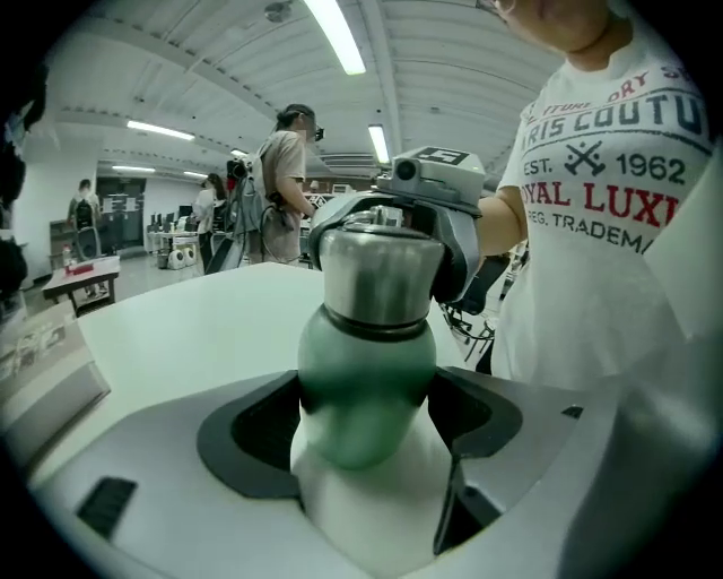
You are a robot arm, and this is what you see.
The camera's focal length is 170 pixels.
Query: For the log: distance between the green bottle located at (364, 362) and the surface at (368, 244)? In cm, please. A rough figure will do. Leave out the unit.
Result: 5
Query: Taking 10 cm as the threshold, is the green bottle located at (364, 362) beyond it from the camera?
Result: No
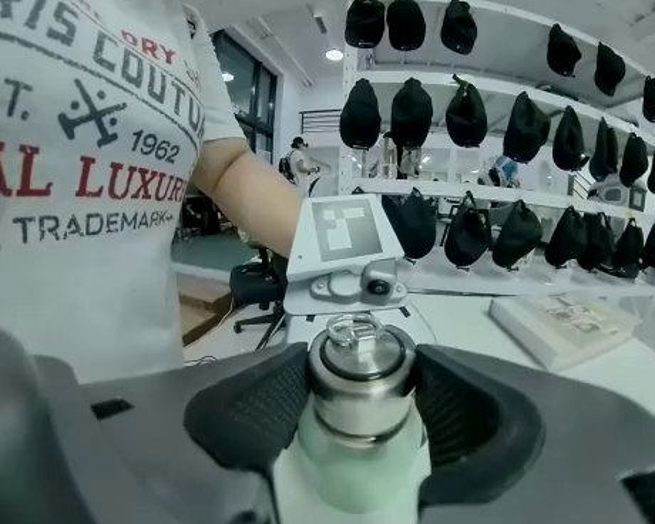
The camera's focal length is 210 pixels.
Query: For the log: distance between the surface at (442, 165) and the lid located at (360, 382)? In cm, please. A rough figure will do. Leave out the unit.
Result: 526
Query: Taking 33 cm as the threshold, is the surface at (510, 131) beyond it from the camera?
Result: Yes
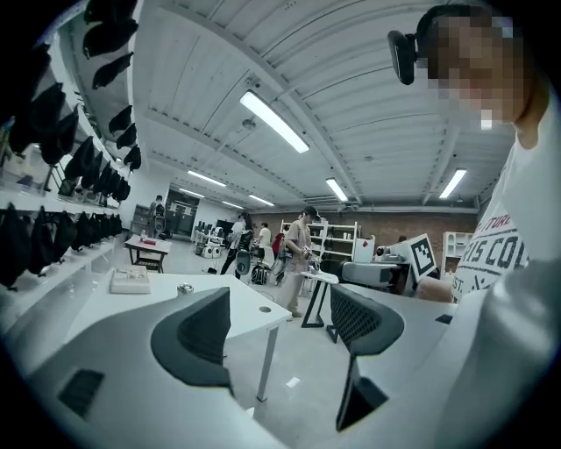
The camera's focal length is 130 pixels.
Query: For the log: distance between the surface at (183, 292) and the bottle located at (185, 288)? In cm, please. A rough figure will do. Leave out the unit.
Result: 1
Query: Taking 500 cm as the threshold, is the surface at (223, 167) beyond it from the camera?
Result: No
